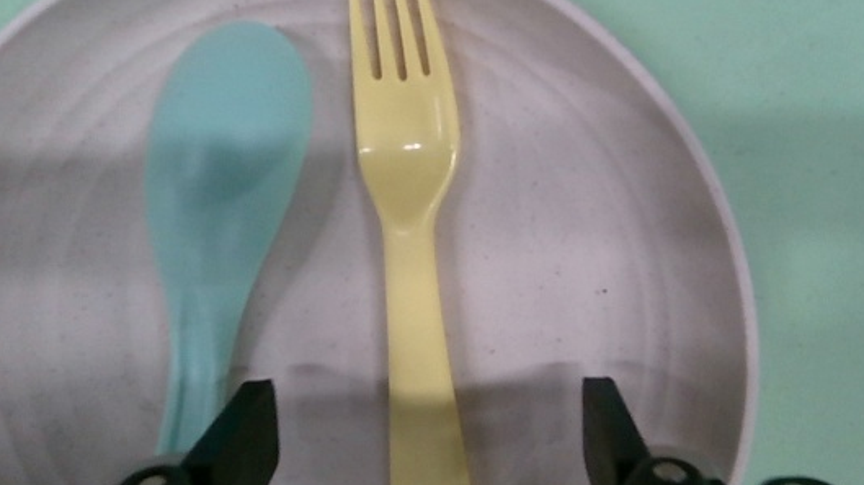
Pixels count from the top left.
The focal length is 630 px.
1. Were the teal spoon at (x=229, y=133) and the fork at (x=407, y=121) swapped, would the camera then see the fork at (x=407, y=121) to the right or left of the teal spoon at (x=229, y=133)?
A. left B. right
A
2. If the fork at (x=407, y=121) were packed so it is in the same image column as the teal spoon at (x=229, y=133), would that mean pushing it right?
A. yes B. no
B
